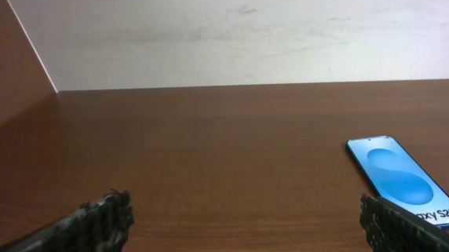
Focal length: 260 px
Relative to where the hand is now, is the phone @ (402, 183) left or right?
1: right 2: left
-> 1
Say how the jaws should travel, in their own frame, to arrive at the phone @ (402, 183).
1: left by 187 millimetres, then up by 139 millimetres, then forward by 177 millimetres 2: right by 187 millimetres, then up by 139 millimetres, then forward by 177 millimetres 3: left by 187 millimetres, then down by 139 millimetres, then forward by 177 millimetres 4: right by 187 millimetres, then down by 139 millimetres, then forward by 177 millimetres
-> 4
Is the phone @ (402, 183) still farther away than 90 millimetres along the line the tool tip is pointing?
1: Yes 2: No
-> 1
